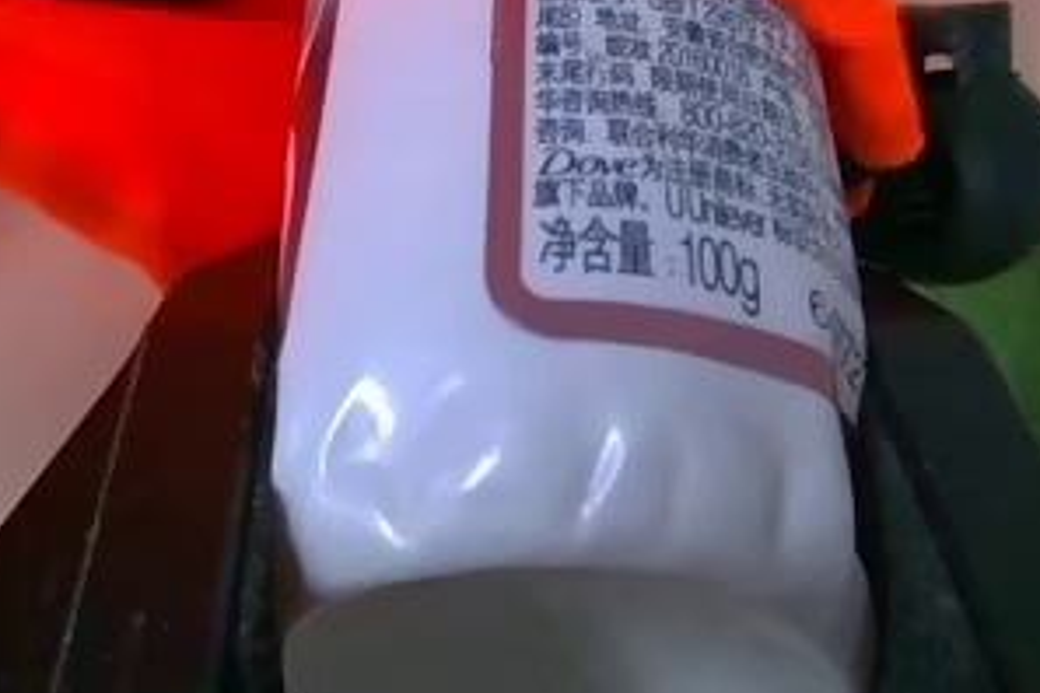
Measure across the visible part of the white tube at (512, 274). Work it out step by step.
Real size ≈ 2.9 cm
Endpoints: (292, 274), (852, 274)
Apparent size = 852 − 292 = 560 px
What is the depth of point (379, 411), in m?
0.06
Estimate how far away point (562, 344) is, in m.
0.06
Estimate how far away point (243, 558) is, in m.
0.06
